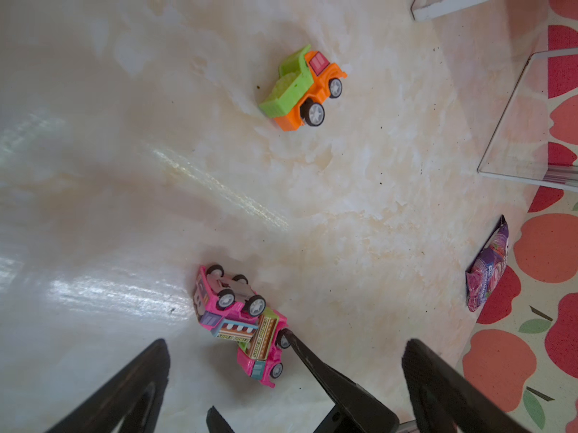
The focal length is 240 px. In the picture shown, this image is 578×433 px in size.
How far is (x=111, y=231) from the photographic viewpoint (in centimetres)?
12.6

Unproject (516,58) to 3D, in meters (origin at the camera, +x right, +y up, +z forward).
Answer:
(0.347, 0.225, 0.367)

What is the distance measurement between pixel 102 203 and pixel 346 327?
262mm

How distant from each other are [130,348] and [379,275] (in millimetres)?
255

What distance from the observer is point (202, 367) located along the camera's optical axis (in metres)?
0.183

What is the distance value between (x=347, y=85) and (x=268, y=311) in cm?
17.5

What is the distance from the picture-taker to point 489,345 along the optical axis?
2.220 ft

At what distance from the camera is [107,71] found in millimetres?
108

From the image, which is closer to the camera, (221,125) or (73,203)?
(73,203)

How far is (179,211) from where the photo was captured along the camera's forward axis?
143 mm

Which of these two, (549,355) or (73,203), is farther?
(549,355)

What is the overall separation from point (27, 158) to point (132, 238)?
5.2 centimetres

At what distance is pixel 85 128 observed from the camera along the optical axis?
10.9 centimetres

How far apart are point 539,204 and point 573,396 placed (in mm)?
447

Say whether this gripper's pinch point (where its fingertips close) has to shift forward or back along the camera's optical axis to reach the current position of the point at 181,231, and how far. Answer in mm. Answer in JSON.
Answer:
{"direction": "forward", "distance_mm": 52}

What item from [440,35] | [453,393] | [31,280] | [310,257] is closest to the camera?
[453,393]

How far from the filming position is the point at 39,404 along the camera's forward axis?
12.8 centimetres

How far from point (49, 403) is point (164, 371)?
98 mm

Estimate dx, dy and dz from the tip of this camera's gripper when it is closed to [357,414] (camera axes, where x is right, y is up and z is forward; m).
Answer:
(0.042, -0.063, 0.054)

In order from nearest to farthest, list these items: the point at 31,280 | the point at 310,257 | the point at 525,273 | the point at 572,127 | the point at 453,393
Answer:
the point at 453,393
the point at 31,280
the point at 310,257
the point at 572,127
the point at 525,273

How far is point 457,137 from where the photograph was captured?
32.3cm

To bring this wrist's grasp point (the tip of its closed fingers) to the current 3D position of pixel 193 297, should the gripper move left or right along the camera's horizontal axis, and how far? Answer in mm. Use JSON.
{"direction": "left", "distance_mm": 63}

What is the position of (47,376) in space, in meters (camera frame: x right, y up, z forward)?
(-0.125, -0.078, 0.127)

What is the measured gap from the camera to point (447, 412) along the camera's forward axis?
73mm

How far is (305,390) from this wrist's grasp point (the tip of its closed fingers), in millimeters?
218

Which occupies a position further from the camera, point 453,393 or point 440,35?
point 440,35

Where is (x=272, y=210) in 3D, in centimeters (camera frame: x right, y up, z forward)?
(-1.2, 0.4, 18.2)
